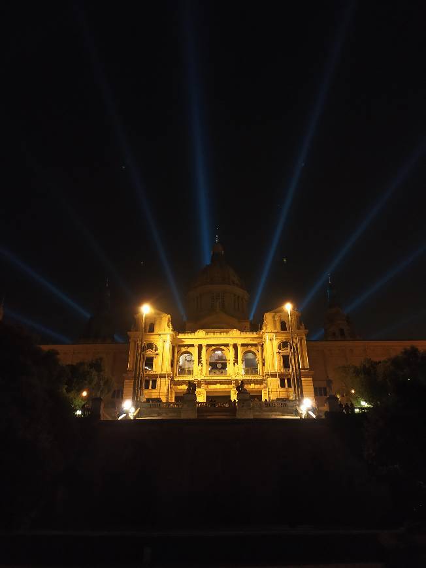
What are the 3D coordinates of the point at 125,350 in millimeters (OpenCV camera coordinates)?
(-12346, 9317, 57219)

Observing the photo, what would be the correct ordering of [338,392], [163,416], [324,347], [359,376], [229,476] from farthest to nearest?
[324,347], [338,392], [359,376], [163,416], [229,476]

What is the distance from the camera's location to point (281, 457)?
72.8 ft

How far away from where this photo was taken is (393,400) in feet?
66.3

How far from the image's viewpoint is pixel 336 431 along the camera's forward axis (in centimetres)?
2383

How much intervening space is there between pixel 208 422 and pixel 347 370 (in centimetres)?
2634

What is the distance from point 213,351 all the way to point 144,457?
28.1 metres

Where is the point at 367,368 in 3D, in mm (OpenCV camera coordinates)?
(15034, 8232, 39625)

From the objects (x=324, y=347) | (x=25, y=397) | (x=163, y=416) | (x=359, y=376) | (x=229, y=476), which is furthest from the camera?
(x=324, y=347)

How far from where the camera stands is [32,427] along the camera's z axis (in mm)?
17500

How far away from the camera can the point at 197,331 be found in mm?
49938

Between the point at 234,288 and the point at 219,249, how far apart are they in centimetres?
1001

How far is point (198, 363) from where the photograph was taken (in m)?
48.4

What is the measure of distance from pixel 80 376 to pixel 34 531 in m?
21.7

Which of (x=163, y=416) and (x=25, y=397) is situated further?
(x=163, y=416)

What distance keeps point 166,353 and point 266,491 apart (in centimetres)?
2913

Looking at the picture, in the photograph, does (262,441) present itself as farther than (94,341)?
No

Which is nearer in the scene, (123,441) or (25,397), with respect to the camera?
(25,397)

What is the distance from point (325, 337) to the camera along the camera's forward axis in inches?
2589

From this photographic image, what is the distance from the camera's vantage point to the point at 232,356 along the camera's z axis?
48281 mm

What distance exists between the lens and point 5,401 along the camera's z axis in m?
17.4

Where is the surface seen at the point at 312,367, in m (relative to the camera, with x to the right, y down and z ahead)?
(13.60, 11.46, 55.59)

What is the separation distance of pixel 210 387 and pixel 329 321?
28.8 m
